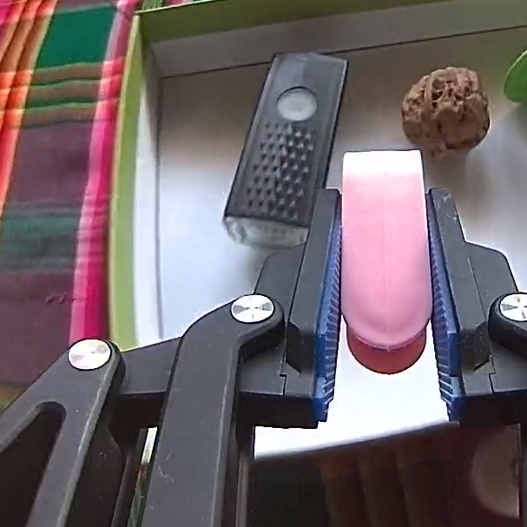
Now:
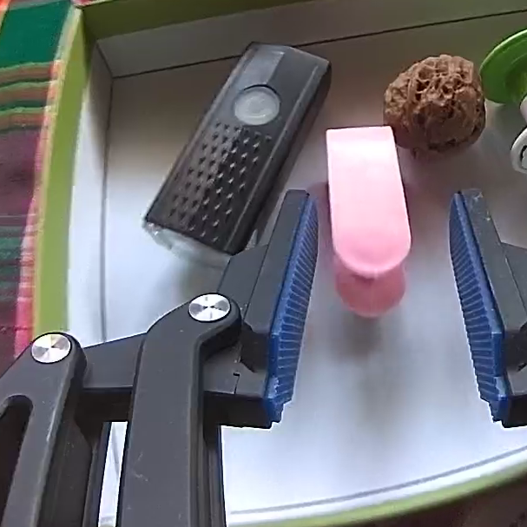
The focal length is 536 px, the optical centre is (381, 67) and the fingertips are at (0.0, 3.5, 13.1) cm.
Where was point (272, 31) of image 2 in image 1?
[307, 40]
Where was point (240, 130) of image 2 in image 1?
[289, 126]
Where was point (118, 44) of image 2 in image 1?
[170, 48]
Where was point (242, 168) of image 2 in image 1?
[301, 157]
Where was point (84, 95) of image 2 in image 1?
[142, 92]
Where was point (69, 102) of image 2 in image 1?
[131, 98]
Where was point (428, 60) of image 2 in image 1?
[438, 72]
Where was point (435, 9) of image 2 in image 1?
[449, 25]
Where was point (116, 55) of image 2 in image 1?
[168, 57]
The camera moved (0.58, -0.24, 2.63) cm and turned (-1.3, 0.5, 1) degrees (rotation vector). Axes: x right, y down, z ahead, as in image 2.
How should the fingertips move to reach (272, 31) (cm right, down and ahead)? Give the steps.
Same point in image 1: (307, 40)
Lens distortion: small
Without the rotation = (307, 40) rotated by (1.3, -0.5, -1) degrees = (302, 29)
Shift in x = 302 - 272 = 30 px
Pixels from centre = 302 - 381 = -79 px
Depth = (focal length * move right - pixels from centre * move ahead) / shift = (536 * 0.58 - (-79) * 2.63) / 30 = (310.88 - (-207.77)) / 30 = 518.65 / 30 = 17.3 cm
Right of the camera = (x - centre x) * depth / focal length = (272 - 381) * 17.3 / 536 = -3.5 cm
Down from the camera = (y - centre y) * depth / focal length = (31 - 67) * 17.3 / 536 = -1.2 cm
Offset = (right, down, depth) - fingertips = (-3.5, -1.2, 17.3) - (0.0, 3.5, 13.1) = (-3.5, -4.7, 4.2) cm
Between the fingers? no
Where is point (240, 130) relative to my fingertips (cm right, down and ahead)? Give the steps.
Same point in image 1: (289, 126)
Lens distortion: too large to triangulate
Depth by eye: about 13.3 cm
Right of the camera = (x - centre x) * depth / focal length = (240 - 381) * 13.3 / 536 = -3.5 cm
Down from the camera = (y - centre y) * depth / focal length = (130 - 67) * 13.3 / 536 = 1.6 cm
Offset = (right, down, depth) - fingertips = (-3.5, 1.6, 13.3) - (0.0, 3.5, 13.1) = (-3.5, -1.9, 0.2) cm
Between the fingers? maybe
